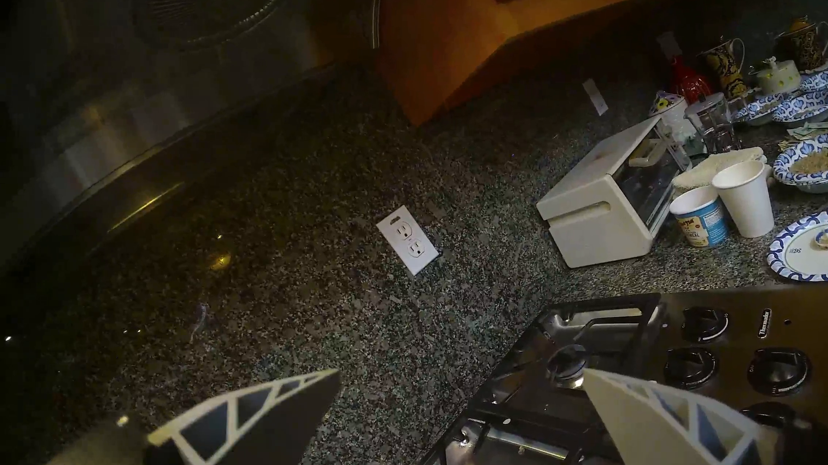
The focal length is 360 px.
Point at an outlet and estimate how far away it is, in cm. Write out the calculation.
Location: (401, 230)
Edges: (389, 215), (426, 264)
Span in the image = √((426 - 389)² + (264 - 215)²) = 61 px
Actual span ≈ 11.1 cm
Distance = focal length × actual span / span in the image = 360 × 11.1 / 61 = 65.5 cm
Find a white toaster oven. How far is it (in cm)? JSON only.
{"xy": [605, 210], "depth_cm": 69.5}
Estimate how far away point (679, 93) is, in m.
1.211
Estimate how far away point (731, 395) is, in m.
0.341
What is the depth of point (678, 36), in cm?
125.1
